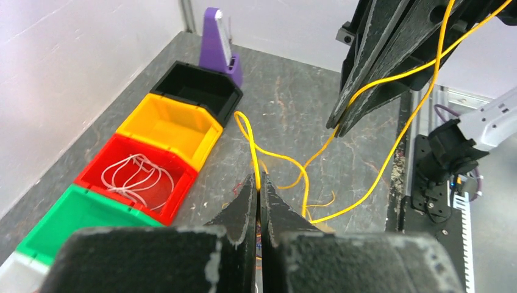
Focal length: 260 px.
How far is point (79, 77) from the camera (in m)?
0.573
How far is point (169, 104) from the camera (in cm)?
58.1
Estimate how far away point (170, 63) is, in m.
0.764
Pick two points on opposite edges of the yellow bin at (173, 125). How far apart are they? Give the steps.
Physical span ≈ 18.3 cm
Edges: (135, 109), (212, 145)
Span in the image = sqrt((212 - 135)^2 + (145 - 109)^2) = 85 px
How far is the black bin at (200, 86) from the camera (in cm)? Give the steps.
Physical span ≈ 18.5 cm
Edges: (166, 73), (236, 106)
Span in the image = sqrt((236 - 166)^2 + (106 - 73)^2) = 77 px
Distance from the camera = focal length * physical span / span in the image = 260 * 18.5 / 77 = 62.5 cm
